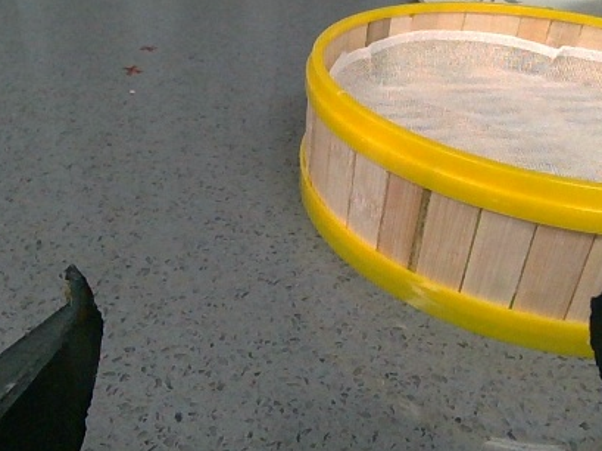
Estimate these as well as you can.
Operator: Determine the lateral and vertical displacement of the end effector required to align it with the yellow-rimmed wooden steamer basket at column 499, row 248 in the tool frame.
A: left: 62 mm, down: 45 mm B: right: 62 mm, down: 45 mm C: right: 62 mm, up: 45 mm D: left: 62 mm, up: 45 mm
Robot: B
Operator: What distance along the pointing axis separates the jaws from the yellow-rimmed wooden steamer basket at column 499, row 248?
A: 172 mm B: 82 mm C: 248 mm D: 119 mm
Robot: B
